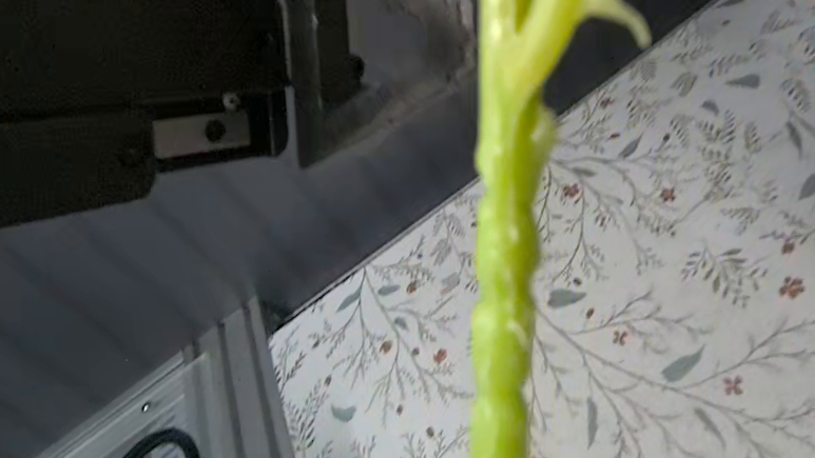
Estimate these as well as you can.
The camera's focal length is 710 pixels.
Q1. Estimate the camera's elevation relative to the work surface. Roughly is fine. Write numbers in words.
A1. Forty-five centimetres

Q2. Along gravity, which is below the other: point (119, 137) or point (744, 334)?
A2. Point (744, 334)

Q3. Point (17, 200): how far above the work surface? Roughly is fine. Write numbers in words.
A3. Thirty-nine centimetres

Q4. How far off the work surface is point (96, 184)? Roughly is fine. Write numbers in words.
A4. Thirty-eight centimetres

